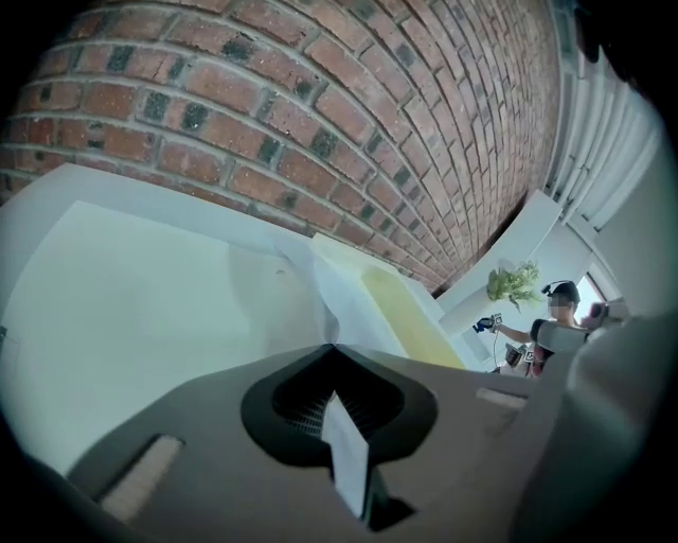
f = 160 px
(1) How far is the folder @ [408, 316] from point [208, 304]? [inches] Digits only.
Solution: 11.5
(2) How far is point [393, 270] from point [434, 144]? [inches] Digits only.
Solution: 12.7
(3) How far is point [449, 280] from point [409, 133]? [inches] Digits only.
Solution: 51.5
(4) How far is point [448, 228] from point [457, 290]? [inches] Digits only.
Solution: 29.5
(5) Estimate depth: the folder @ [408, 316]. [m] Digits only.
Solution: 0.271
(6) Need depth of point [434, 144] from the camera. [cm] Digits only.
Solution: 28.7
